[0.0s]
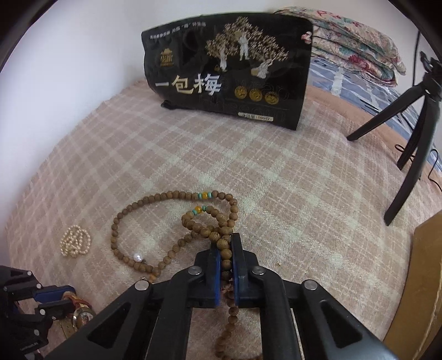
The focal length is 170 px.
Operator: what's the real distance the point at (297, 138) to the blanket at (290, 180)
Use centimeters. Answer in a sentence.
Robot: I get 7.0 centimetres.
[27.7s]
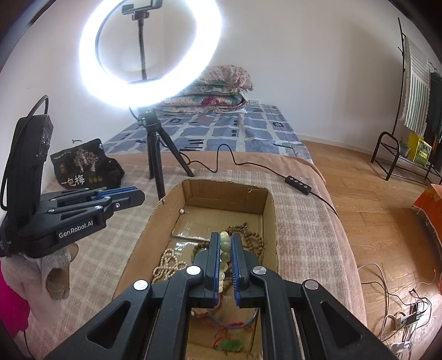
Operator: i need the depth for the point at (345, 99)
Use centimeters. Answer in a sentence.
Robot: Its depth is about 112.1 centimetres.
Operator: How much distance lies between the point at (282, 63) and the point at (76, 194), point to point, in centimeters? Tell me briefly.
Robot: Approximately 160.0 centimetres.
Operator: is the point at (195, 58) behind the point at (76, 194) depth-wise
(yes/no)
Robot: yes
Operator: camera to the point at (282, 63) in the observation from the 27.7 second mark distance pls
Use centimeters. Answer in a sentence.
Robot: That's 107.9 centimetres.
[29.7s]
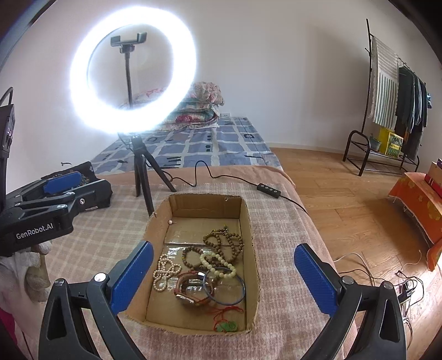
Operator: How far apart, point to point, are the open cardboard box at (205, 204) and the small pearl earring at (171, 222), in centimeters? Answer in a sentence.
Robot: I'd say 8.5 centimetres.
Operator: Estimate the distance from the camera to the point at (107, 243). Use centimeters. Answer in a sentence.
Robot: That's 31.2 centimetres.
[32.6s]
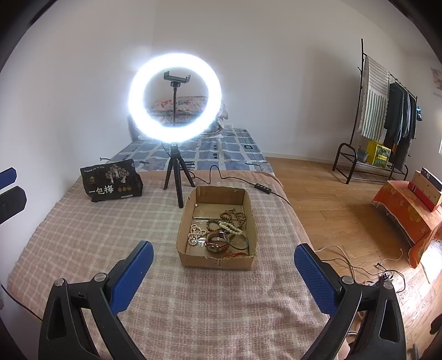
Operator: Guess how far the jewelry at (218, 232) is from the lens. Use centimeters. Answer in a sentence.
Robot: Its depth is about 42.2 centimetres.
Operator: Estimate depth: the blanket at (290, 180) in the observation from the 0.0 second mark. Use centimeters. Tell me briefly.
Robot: 15.7 centimetres or so.
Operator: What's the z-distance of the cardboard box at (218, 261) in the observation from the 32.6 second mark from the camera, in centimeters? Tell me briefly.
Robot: Depth: 32.6 centimetres.
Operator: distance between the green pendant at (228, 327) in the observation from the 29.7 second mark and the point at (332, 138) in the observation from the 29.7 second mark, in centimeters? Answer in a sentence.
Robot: I'd say 203.7 centimetres.
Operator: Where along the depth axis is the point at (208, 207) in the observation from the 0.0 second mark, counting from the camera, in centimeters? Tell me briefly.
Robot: 14.0 centimetres.
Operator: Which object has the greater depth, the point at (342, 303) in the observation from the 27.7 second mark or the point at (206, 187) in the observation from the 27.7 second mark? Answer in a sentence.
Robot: It would be the point at (206, 187) in the observation from the 27.7 second mark.
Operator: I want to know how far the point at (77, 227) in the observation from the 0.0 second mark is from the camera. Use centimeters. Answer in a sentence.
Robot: The camera is 14.3 centimetres from the point at (77, 227) in the observation from the 0.0 second mark.
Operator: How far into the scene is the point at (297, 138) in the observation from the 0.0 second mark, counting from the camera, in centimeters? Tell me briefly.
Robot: Approximately 19.0 centimetres.
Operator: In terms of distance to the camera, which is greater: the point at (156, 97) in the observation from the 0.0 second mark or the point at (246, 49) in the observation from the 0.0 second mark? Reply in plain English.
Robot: the point at (156, 97) in the observation from the 0.0 second mark
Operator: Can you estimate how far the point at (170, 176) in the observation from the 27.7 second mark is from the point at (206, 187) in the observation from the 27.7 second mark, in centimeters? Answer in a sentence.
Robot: My estimate is 16.7 centimetres.
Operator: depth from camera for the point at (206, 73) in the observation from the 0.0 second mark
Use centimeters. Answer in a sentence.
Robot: The point at (206, 73) in the observation from the 0.0 second mark sits about 17.9 centimetres away.
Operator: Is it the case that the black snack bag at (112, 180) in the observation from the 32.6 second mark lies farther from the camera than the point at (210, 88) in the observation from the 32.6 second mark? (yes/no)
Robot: yes
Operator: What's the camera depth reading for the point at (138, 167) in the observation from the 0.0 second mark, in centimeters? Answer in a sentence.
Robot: Its depth is about 18.1 centimetres.
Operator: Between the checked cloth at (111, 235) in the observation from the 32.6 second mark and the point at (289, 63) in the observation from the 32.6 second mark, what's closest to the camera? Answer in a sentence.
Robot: The checked cloth at (111, 235) in the observation from the 32.6 second mark sits closer.
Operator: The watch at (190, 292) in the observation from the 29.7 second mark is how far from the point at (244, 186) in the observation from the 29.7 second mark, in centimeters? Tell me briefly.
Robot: About 32.8 centimetres, straight-line.
